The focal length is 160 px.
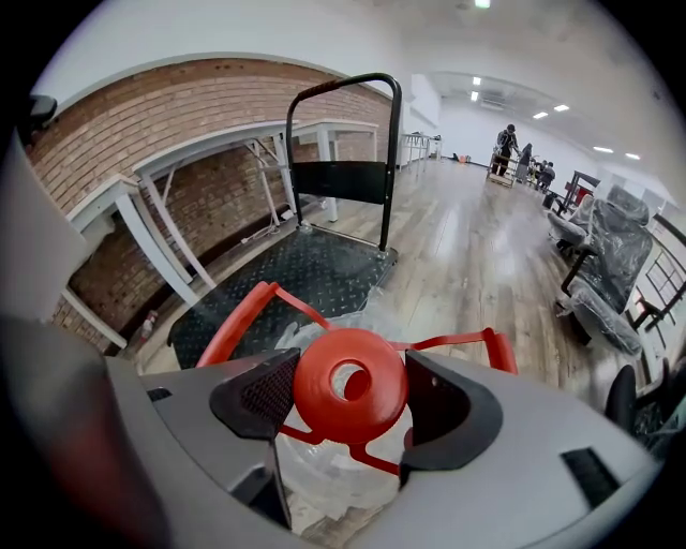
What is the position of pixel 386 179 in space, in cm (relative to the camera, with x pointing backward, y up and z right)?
(-46.3, 29.9, 11.5)

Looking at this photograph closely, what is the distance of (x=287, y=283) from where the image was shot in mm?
588

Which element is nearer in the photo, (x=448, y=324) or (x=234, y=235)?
(x=448, y=324)

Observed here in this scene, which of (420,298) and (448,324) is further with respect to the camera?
(420,298)

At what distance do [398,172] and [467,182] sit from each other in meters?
1.384

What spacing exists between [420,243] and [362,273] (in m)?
0.616

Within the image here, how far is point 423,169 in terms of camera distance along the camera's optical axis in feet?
10.116

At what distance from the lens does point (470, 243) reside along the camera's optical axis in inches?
39.23

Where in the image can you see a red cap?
[348,387]

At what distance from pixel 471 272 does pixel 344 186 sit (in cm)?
81.7

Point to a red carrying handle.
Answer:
[241,312]

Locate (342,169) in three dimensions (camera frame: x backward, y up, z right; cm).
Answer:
(-52.2, 37.4, -2.8)

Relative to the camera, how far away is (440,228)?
115.5 cm

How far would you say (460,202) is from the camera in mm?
1617

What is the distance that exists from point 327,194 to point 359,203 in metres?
1.064

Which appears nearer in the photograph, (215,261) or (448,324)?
(448,324)

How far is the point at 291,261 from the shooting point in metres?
0.686

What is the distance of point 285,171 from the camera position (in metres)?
1.206

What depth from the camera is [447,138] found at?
165.42 inches
